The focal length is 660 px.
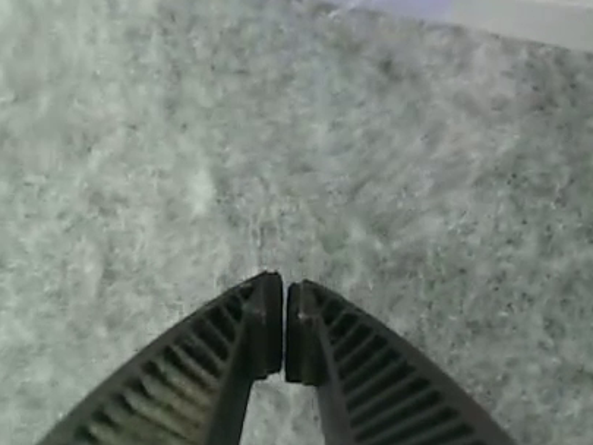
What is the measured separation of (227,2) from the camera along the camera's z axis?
0.490ft

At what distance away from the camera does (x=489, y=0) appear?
0.142 metres

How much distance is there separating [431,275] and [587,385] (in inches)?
1.51

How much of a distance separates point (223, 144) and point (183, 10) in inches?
1.28

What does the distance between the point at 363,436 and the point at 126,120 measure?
0.091 meters

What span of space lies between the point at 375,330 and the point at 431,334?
28 mm

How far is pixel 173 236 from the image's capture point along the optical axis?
0.144 m

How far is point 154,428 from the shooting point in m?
0.090

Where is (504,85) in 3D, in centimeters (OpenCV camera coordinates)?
(4.6, -3.0, 14.2)

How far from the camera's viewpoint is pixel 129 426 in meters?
0.090

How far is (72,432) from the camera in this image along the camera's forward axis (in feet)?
0.286

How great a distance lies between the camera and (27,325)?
0.145 metres

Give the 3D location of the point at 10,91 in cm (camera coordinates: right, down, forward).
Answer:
(-6.4, -2.9, 15.1)

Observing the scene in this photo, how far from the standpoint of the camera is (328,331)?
114 millimetres

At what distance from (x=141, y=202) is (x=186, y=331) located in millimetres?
44

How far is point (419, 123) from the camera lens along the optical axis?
143 millimetres

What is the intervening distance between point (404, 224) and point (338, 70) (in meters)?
0.037

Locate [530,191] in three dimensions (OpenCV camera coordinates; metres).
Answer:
(0.050, -0.007, 0.139)
